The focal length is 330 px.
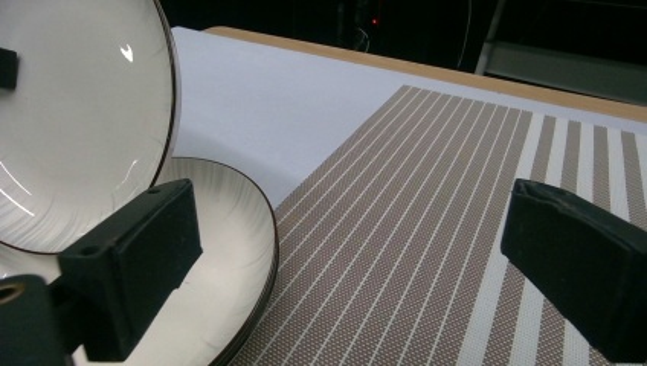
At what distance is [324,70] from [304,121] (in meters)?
0.143

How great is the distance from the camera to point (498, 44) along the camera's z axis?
1.452 m

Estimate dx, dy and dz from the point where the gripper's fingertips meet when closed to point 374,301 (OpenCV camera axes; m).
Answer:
(0.022, 0.064, 0.084)

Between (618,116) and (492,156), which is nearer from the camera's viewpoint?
(492,156)

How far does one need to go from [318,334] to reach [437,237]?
0.349ft

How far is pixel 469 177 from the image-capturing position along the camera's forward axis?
0.919 ft

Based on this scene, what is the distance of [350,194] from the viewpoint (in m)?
0.268

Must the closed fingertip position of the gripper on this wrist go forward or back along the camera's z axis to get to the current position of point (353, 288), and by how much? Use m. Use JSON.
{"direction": "forward", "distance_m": 0.091}

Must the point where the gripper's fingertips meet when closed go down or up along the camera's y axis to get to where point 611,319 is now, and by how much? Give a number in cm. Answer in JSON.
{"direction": "down", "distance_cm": 1.8}

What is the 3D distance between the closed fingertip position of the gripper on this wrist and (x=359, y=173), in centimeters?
17.9

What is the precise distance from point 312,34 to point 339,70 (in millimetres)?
1524

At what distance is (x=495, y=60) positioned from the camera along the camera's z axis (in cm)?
148.8

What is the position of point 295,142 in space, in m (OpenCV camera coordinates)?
(-0.027, -0.040, 0.330)

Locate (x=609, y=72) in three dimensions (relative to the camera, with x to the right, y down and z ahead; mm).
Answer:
(1098, -423, 1262)

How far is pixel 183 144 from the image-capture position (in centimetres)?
33.3

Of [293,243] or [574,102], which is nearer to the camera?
[293,243]

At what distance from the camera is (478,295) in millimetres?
197

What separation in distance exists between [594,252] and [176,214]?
0.090m

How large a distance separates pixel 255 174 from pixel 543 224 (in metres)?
0.243

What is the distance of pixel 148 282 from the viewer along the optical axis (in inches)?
2.78

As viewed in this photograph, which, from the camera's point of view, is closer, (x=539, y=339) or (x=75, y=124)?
(x=539, y=339)

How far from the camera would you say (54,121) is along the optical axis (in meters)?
0.204

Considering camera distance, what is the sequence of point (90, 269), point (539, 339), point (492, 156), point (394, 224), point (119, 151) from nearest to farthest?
point (90, 269), point (539, 339), point (119, 151), point (394, 224), point (492, 156)

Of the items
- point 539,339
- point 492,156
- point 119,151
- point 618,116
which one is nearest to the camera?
point 539,339

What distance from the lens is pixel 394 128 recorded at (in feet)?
1.128

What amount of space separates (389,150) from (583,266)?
25.2 centimetres

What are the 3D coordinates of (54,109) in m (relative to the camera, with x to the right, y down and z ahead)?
(-0.166, -0.046, 0.203)
